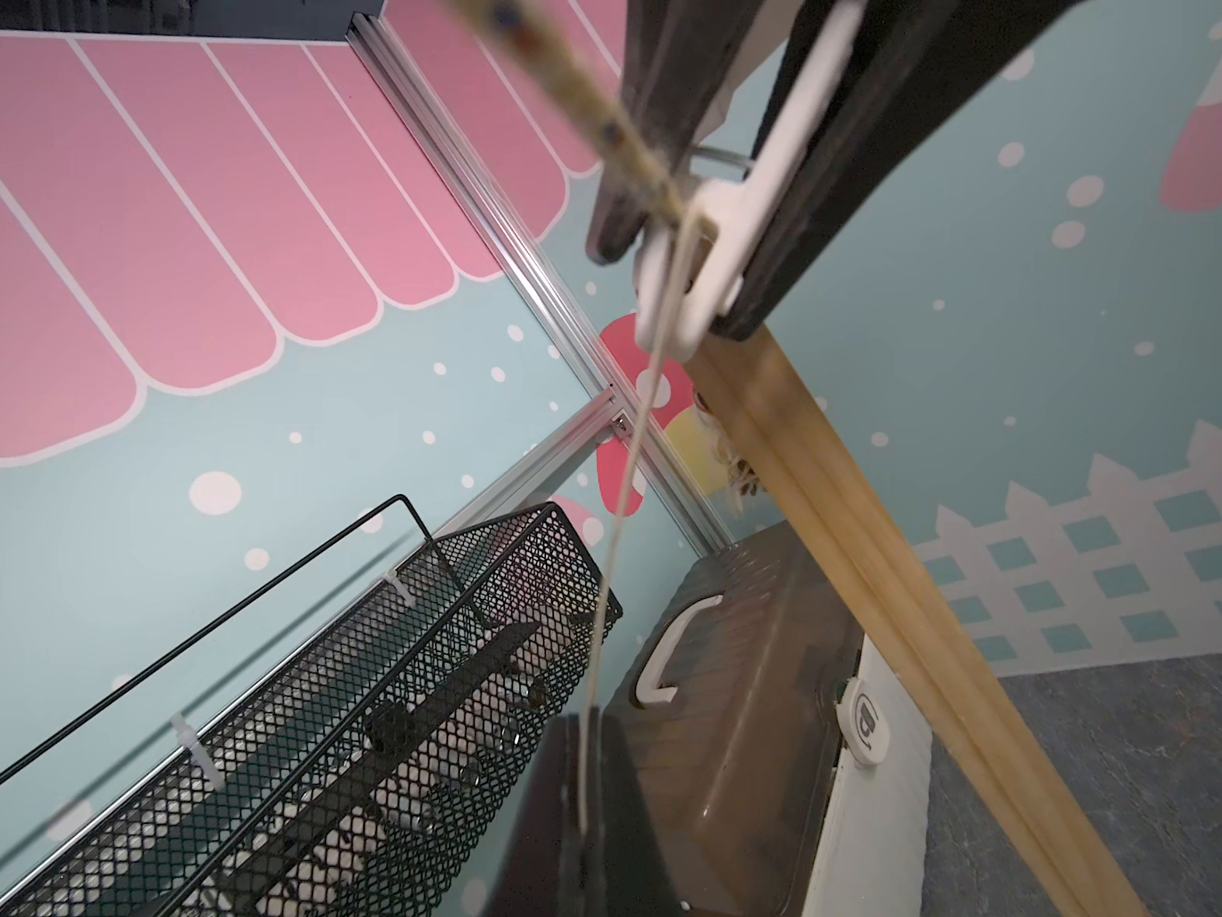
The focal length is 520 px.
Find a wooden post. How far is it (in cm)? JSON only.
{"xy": [937, 674], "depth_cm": 18.6}
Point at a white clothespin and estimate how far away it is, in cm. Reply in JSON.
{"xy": [739, 205], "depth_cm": 8.7}
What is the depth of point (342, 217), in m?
0.530
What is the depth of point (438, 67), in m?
0.597
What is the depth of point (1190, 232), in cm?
35.1
